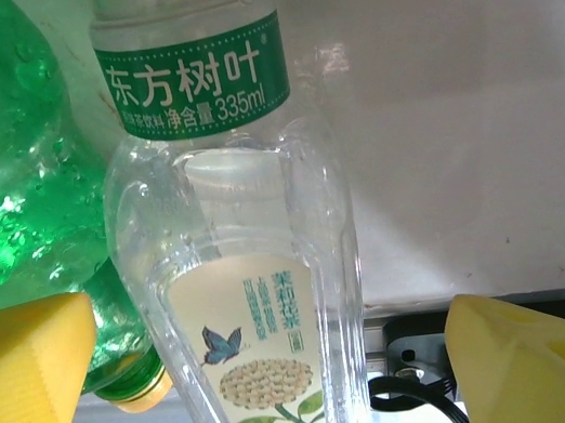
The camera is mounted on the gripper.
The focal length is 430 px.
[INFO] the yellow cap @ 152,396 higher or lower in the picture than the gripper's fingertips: lower
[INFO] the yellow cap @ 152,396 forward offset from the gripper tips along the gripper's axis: 3.7 cm
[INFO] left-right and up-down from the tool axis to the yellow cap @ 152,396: 4.6 cm left, 8.3 cm down
